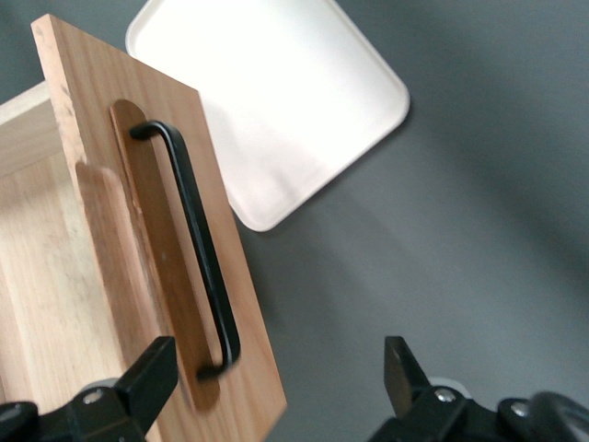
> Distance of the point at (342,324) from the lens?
0.467 metres
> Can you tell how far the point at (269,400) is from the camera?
0.294 metres
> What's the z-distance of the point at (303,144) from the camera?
0.463 metres
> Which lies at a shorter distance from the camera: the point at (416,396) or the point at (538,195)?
the point at (416,396)
